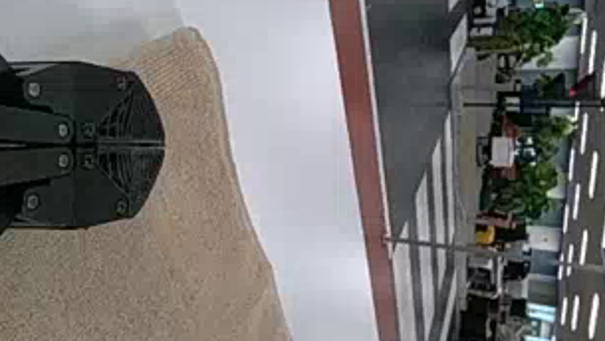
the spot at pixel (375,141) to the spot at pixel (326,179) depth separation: 2.532 m.
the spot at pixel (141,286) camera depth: 0.247 m.
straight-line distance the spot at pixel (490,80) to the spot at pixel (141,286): 8.081 m.
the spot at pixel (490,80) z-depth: 7.392 m.
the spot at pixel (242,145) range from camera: 0.323 m.
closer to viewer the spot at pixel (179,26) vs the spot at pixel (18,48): The spot at pixel (18,48).
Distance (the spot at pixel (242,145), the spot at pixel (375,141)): 2.729 m.
